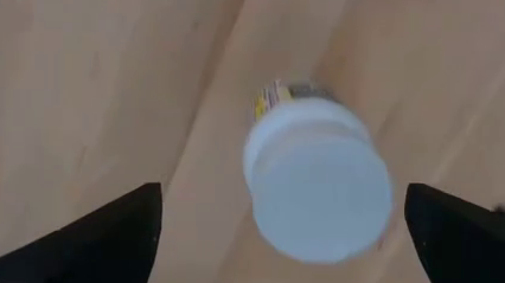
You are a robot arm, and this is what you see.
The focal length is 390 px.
sideways + vertical offset from gripper axis to the white-capped medicine bottle seen at column 318, row 179
Answer in inches. Count right and down as positive. -> [0.4, -0.1]
how much further forward from the fingertips to the white-capped medicine bottle seen at column 318, row 179
Answer in inches. -> 0.3
